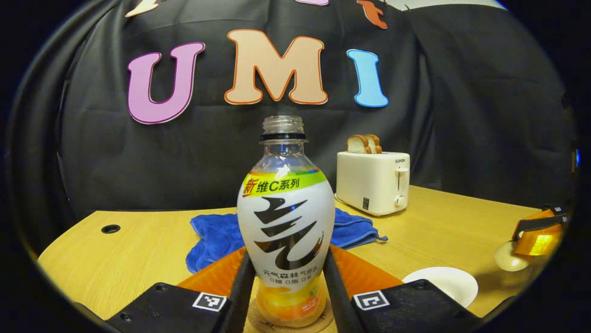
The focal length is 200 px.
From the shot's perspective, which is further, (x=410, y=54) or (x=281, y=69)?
(x=410, y=54)

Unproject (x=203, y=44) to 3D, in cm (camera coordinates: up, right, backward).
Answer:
(46.2, -30.7, -47.1)

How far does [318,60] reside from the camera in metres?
0.60

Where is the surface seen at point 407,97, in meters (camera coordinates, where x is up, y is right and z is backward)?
(0.350, 0.514, -0.723)

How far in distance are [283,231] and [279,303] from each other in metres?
0.08

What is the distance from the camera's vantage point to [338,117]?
0.67 m

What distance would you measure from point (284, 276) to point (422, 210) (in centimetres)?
45.4

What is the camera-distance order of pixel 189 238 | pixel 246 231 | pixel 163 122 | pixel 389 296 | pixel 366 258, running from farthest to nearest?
pixel 163 122 → pixel 189 238 → pixel 366 258 → pixel 246 231 → pixel 389 296

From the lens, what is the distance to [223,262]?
10.2 cm

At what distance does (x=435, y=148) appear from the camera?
791mm

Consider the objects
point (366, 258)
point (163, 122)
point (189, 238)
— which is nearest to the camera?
point (366, 258)

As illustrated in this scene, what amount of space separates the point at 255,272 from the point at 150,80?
2.277ft

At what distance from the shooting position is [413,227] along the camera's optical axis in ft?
1.06

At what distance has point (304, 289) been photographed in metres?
0.11

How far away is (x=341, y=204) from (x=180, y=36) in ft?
2.72

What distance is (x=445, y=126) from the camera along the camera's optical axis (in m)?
0.72

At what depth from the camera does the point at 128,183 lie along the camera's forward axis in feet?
1.52

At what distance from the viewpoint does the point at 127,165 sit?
0.46m

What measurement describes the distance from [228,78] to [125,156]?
0.45 metres

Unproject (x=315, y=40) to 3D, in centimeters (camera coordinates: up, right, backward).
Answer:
(53.8, 7.8, -58.2)

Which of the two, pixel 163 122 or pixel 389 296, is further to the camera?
pixel 163 122

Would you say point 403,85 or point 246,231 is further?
point 403,85

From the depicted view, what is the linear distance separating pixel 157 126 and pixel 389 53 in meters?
1.04
